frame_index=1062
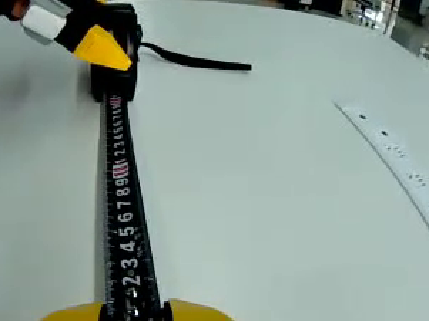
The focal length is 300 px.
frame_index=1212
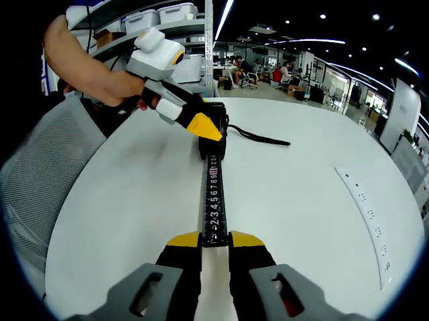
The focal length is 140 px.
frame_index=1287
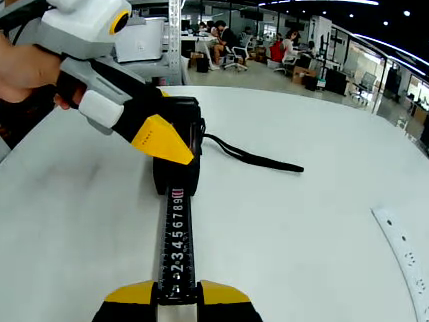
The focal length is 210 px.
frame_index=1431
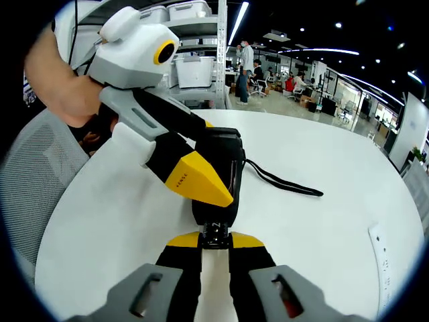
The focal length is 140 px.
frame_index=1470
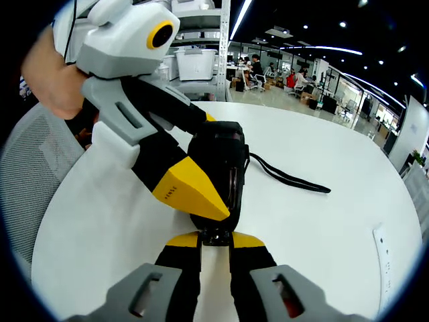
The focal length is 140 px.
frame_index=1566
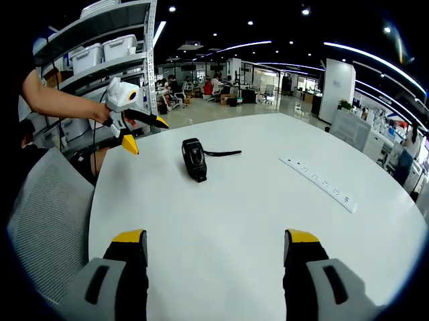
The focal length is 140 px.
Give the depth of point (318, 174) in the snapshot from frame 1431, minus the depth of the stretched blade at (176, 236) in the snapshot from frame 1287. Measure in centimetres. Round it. 7
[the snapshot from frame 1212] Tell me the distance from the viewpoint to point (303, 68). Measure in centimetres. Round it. 375
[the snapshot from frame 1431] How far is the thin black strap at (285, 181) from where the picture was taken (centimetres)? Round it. 19
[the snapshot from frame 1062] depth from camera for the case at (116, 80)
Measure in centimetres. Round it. 26
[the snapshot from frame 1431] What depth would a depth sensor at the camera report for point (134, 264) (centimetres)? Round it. 10
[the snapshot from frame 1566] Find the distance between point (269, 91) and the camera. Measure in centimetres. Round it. 500
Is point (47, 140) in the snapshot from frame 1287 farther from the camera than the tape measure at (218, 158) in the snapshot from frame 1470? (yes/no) Yes.
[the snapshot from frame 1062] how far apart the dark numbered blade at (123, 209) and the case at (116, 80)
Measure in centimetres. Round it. 14
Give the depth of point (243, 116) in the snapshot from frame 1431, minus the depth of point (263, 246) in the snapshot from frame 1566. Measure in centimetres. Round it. 20
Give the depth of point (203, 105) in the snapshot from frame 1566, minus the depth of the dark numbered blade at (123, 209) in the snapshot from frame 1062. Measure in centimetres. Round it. 435
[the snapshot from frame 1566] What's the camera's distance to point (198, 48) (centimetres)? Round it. 439
